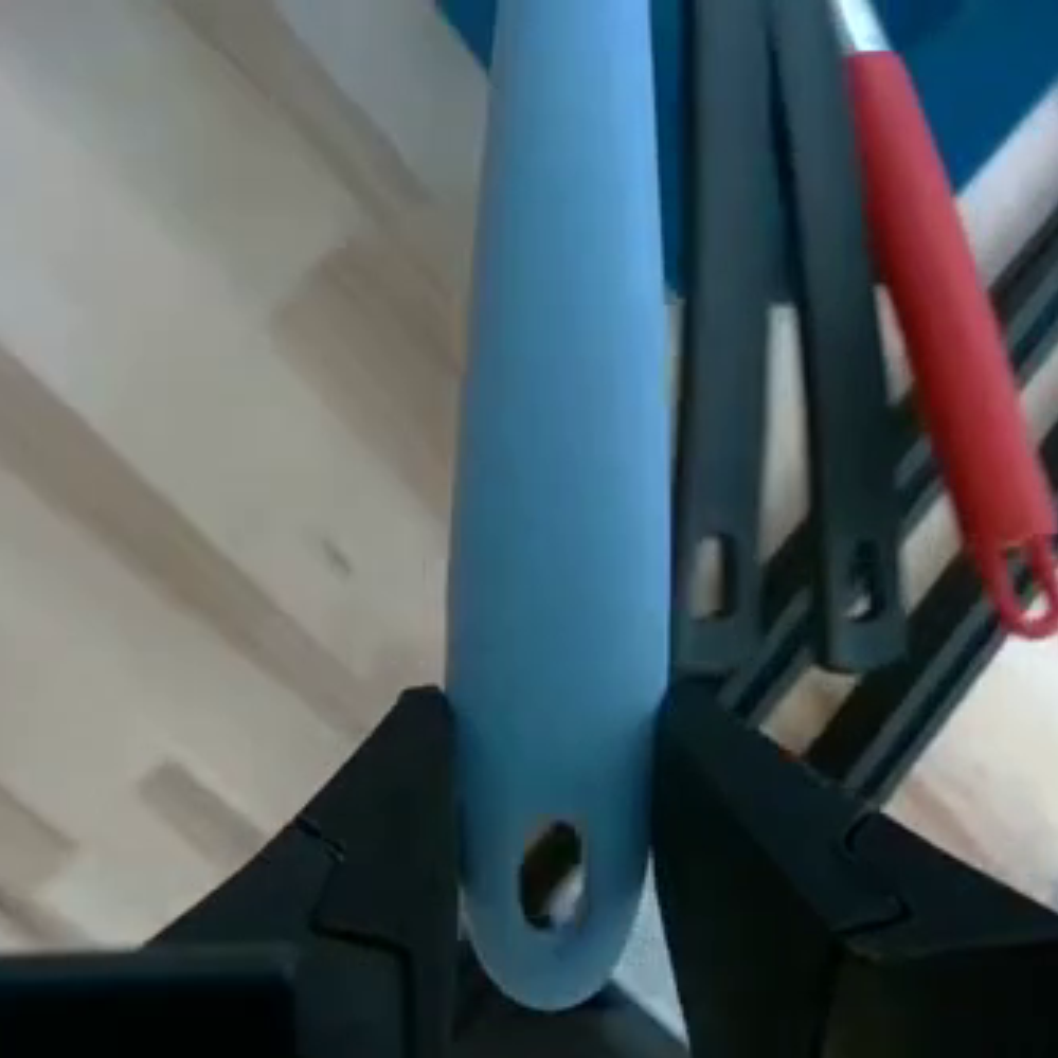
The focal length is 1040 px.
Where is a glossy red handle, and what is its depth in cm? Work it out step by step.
Position in the image: (942, 335)
Endpoints: (907, 353), (998, 326)
Apparent span = sqrt((998 - 907)**2 + (353 - 326)**2) = 95 px
True span ~ 2.0 cm
Depth = focal length * true span / apparent span = 1040 * 2.0 / 95 = 21.9 cm
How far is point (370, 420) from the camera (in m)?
0.26
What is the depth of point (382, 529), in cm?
26.4
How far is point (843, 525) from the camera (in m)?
0.23
